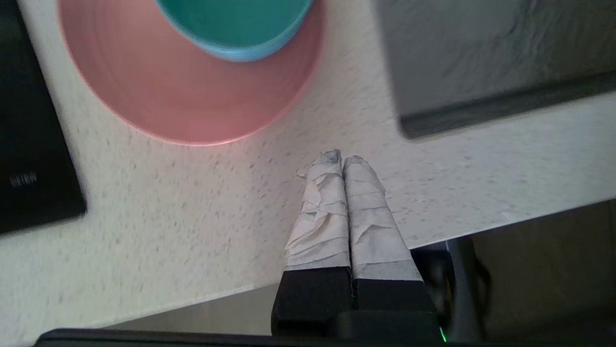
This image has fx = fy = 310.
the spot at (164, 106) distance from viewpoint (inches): 10
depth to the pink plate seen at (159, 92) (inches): 11
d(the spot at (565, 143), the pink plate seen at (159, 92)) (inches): 15
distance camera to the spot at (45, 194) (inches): 11
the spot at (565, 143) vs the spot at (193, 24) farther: spot at (565, 143)
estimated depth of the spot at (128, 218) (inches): 11
